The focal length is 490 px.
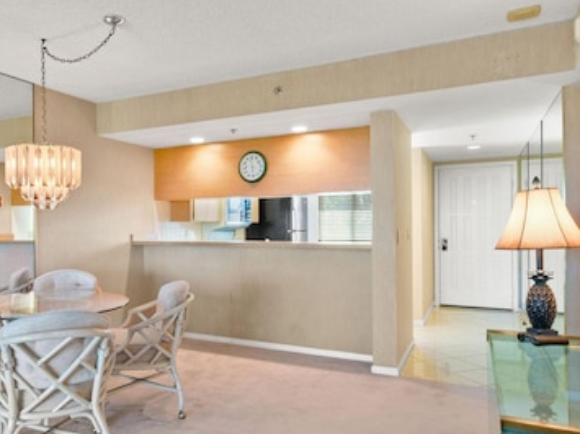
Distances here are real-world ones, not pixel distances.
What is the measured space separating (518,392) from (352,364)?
2.73 meters

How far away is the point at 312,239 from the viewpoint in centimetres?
591

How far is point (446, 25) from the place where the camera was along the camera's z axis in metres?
3.34

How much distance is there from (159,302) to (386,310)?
77.4 inches

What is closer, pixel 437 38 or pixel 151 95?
pixel 437 38

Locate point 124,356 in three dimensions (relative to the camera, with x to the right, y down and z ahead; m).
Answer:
(-1.04, 0.88, 2.89)

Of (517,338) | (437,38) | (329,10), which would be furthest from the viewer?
(437,38)

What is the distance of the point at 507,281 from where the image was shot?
713cm

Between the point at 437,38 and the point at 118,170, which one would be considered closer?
the point at 437,38

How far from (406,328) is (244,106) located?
8.11 feet

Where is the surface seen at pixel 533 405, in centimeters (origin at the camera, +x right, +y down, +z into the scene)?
(70, 56, 151)

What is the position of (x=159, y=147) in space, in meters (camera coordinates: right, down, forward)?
(-1.54, -0.80, 5.54)

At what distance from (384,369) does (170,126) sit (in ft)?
9.34

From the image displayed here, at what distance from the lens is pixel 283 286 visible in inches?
187

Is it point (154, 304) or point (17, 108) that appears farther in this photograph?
point (17, 108)

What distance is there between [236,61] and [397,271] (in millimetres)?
2140

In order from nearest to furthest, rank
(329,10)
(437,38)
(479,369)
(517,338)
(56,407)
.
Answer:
(56,407) < (517,338) < (329,10) < (437,38) < (479,369)

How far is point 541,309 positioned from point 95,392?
2.19 metres

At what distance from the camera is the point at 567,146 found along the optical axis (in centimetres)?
369

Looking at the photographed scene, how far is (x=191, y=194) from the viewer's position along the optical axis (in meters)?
5.43

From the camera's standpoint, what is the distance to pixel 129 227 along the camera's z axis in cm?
515

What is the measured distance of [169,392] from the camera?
338cm

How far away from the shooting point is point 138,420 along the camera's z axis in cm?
284
